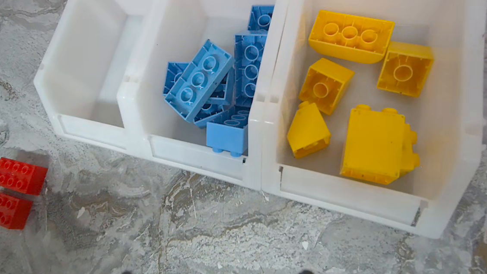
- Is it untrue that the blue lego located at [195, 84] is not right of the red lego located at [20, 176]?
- yes
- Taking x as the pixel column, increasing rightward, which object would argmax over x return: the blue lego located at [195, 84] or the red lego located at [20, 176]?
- the blue lego
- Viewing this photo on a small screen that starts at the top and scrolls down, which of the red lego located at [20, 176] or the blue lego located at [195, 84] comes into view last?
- the red lego
